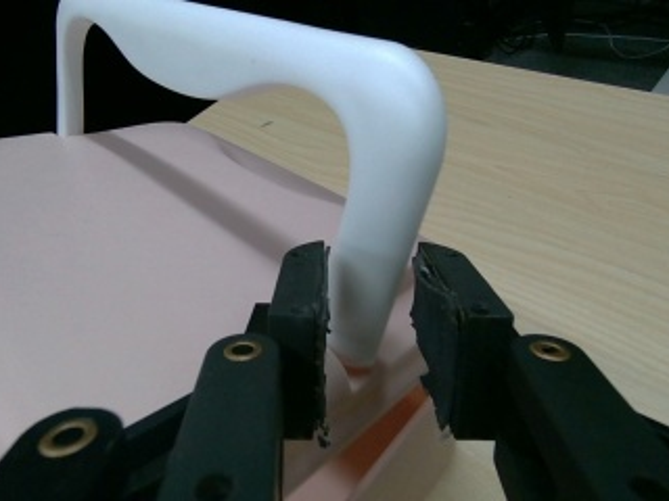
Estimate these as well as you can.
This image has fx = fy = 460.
Prompt: how far apart the spot at pixel (67, 259) and the spot at pixel (235, 251)
Use centimetres. Number only.
Response: 5.5

Prompt: How far off is the spot at pixel (500, 245) from whoever took this picture? Use centimetres. Number only.
Response: 36.1

Prompt: How distant is the spot at pixel (55, 293) from the spot at pixel (360, 243)? Use centimetres. Number only.
Response: 9.7

Prompt: Is the spot at pixel (67, 259) further back in the scene than the spot at pixel (632, 128)? Yes or no?
Response: No.

Prompt: In this picture, how far from the camera is the spot at pixel (360, 243)? Use centimetres. Number only.
Response: 8.7

